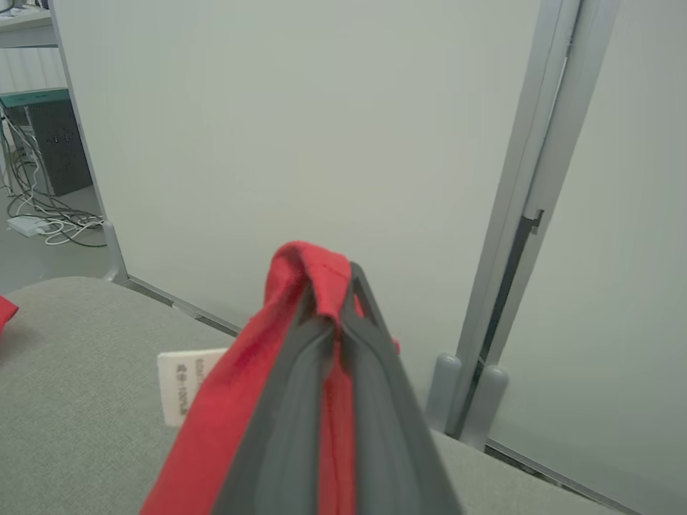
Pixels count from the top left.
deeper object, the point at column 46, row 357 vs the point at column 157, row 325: The point at column 157, row 325.
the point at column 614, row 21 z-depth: 324 mm.
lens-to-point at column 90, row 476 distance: 251 mm.
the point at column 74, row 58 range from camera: 755 mm.
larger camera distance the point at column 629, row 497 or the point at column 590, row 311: The point at column 629, row 497.
